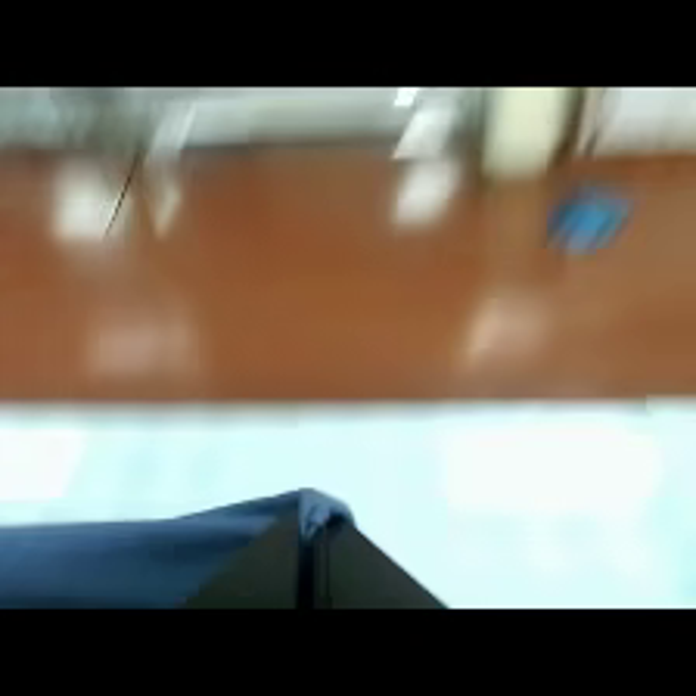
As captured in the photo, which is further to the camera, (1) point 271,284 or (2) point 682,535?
(1) point 271,284

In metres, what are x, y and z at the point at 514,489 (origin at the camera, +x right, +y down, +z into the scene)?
(0.212, 0.103, 0.713)

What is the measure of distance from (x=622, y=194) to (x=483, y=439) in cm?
46.8

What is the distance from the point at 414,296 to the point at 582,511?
1.133 ft

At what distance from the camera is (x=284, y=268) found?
96.5 centimetres

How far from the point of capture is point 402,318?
88.4cm

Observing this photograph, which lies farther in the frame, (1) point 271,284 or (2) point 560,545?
(1) point 271,284

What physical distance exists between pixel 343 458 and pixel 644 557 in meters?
0.30

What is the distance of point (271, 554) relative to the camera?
156 millimetres

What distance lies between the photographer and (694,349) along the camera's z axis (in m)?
0.79

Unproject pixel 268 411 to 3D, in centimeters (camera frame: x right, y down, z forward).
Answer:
(-3.8, 2.9, 81.4)

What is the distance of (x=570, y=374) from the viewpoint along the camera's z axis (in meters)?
0.80

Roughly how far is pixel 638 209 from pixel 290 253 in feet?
1.55

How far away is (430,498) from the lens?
0.71m

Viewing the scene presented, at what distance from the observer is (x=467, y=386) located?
805 millimetres

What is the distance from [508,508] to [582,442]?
116 mm

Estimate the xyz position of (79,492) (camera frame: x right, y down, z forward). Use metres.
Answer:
(-0.240, 0.114, 0.766)

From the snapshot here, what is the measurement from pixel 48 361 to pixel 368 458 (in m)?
0.43

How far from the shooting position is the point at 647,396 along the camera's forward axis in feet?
2.52

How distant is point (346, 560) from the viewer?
153mm
